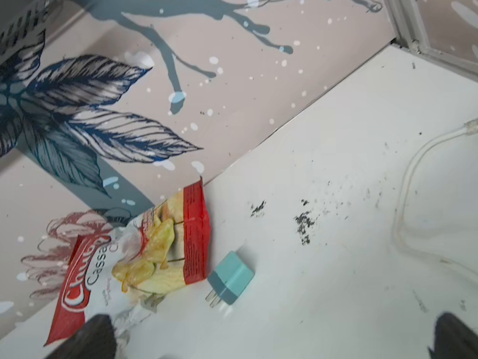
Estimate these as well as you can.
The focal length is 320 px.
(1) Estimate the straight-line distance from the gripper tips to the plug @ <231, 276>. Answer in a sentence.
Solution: Distance from the claw tips to the plug @ <231, 276> is estimated at 314 mm.
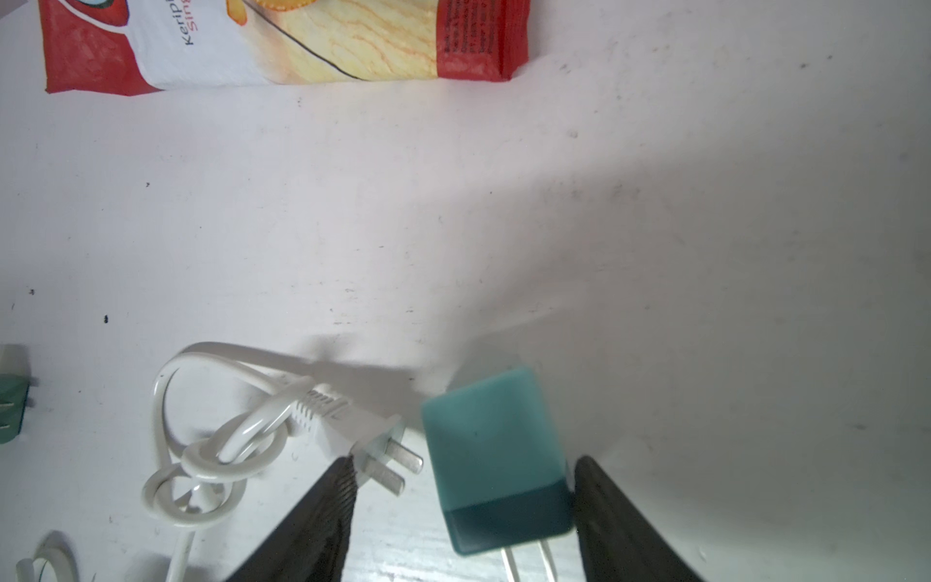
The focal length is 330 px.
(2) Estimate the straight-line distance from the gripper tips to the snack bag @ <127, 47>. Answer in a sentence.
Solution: Distance from the claw tips to the snack bag is estimated at 261 mm.
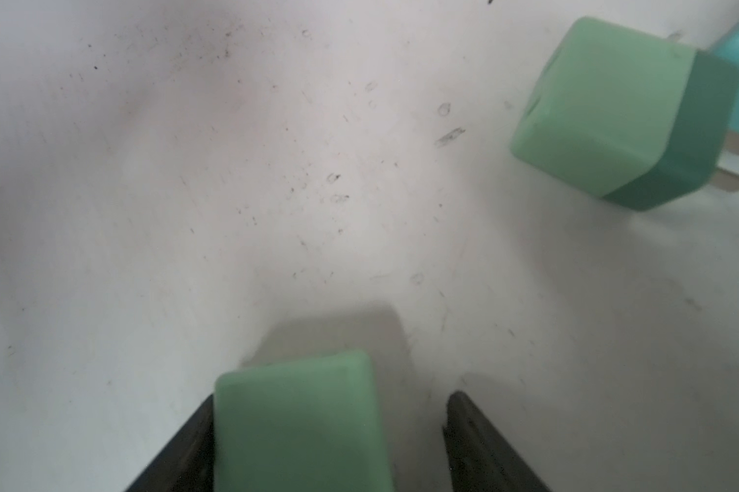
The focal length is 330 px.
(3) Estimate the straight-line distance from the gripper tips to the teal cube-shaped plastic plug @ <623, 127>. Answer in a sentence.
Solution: Distance from the claw tips to the teal cube-shaped plastic plug @ <623, 127> is estimated at 109 mm.
